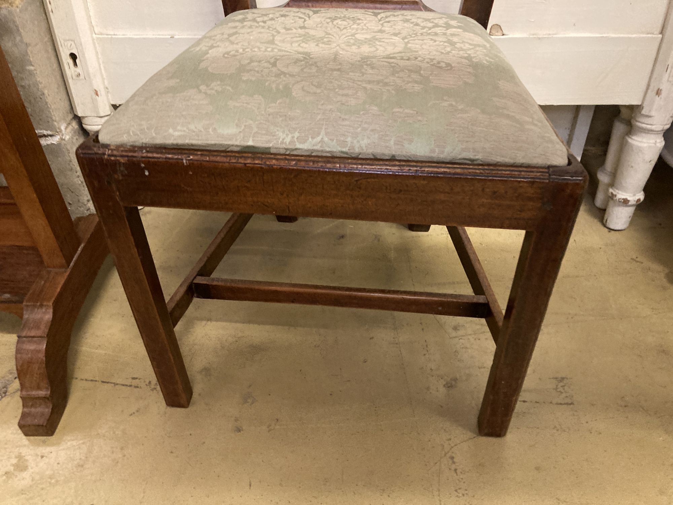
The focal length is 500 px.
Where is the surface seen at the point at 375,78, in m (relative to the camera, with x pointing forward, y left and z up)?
(0.66, -0.05, 0.23)

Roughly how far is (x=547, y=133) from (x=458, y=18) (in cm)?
40

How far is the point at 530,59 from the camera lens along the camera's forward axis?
3.66ft

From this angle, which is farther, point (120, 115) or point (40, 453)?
point (40, 453)

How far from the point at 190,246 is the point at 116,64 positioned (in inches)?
18.1

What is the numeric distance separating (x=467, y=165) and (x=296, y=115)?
210 mm

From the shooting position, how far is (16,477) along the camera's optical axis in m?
0.81

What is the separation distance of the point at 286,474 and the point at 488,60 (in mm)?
704

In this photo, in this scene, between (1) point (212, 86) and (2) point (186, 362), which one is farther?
(2) point (186, 362)

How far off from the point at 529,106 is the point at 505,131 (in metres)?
0.09

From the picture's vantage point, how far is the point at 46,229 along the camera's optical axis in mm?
908

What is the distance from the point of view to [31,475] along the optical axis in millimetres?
812

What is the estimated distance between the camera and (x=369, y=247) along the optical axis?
1.29m

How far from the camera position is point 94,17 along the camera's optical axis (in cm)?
111

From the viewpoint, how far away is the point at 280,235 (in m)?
1.34

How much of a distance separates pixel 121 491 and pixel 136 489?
23mm

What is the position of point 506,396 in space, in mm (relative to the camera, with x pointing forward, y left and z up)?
(786, -265, -224)

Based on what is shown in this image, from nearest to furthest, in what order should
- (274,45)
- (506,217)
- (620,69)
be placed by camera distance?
(506,217) < (274,45) < (620,69)

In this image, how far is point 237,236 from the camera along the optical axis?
1104 millimetres

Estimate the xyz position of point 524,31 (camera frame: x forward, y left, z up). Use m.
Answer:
(1.10, -0.41, 0.48)

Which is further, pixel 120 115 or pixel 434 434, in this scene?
pixel 434 434

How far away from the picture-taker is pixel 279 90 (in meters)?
0.64

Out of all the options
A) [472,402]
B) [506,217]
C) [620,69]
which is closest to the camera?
[506,217]
